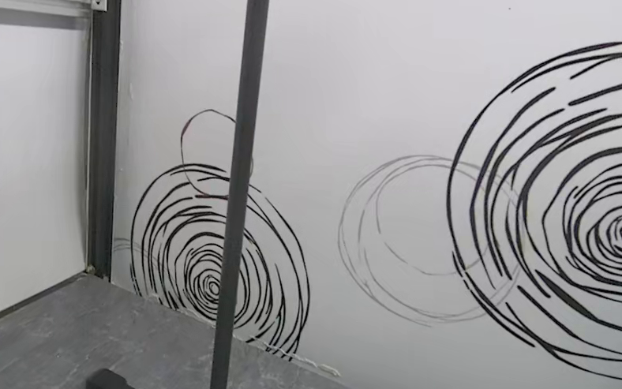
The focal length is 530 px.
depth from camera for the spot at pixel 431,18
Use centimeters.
About 59.2 cm.
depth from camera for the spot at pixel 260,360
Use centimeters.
About 66.3 cm.
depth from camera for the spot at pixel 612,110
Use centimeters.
About 55.4 cm.
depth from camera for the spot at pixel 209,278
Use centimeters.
About 78.1 cm.
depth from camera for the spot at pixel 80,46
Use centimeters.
About 74.4 cm.
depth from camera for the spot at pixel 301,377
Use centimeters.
About 64.7 cm.
